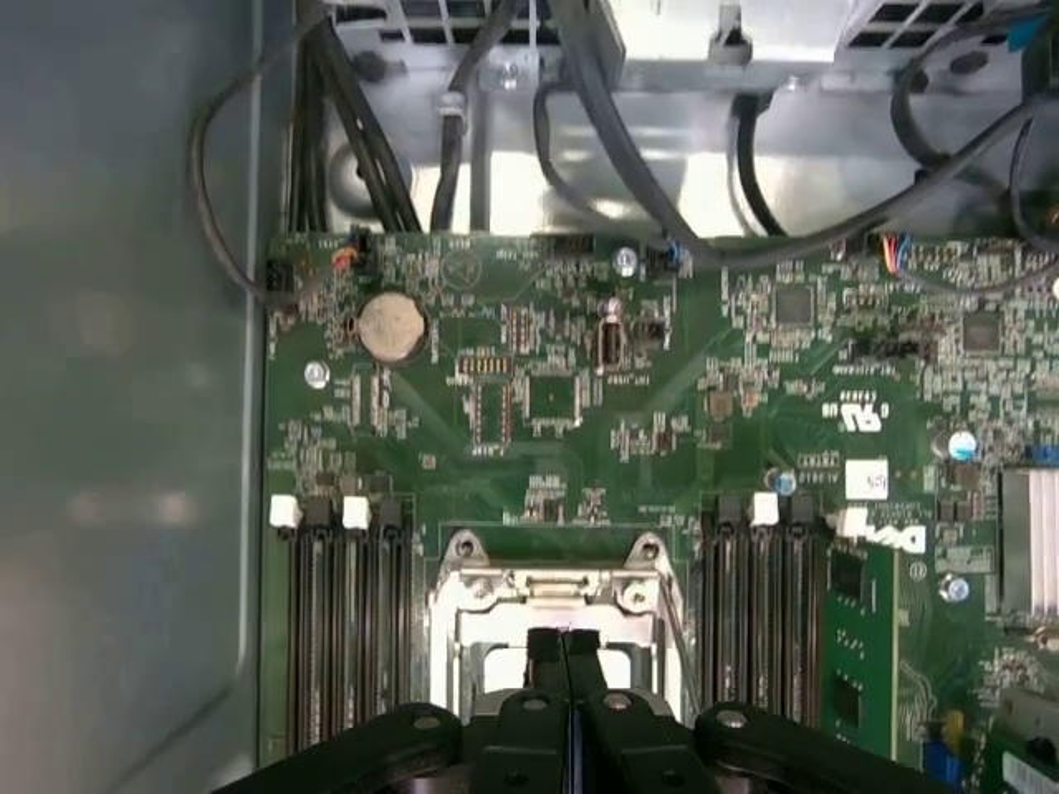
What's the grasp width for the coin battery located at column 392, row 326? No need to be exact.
about 0.02 metres

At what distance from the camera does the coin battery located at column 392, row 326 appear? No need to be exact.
about 0.20 metres

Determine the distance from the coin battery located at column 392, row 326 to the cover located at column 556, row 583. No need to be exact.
about 0.09 metres

